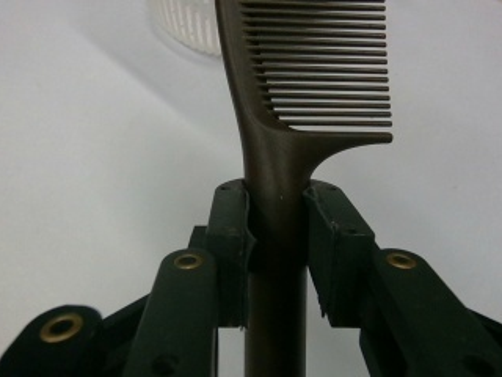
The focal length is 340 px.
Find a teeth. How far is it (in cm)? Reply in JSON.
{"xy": [316, 43], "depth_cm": 8.3}
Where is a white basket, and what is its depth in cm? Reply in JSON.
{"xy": [185, 16], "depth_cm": 22.2}
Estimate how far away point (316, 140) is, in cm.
8.2
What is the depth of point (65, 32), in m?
0.262
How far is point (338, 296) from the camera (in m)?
0.073
